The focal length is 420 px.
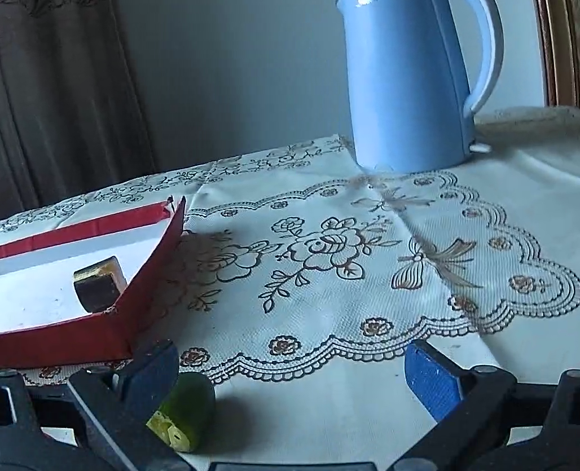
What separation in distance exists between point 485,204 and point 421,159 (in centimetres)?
12.7

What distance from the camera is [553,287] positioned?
22.0 cm

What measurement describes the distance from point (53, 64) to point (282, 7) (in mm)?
711

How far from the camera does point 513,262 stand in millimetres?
257

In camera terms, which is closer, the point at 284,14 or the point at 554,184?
the point at 554,184

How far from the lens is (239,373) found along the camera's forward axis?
0.216m

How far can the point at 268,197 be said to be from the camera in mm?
463

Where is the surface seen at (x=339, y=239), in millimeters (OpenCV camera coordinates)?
(39, 3, 329)

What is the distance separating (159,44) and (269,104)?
43.3 cm

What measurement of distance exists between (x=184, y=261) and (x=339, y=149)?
314mm

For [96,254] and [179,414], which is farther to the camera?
[96,254]

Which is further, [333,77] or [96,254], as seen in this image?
[333,77]

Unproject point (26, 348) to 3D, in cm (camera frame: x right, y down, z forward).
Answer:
(-17.1, 7.2, 22.9)

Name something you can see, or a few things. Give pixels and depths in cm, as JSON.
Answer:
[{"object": "blue electric kettle", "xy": [409, 77], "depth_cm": 42.3}, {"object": "embroidered tablecloth", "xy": [409, 276], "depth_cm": 26.7}]

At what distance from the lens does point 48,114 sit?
1003 millimetres

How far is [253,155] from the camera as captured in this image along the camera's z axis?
2.211 feet

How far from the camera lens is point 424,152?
0.446m

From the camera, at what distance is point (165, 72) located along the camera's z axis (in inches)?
49.55
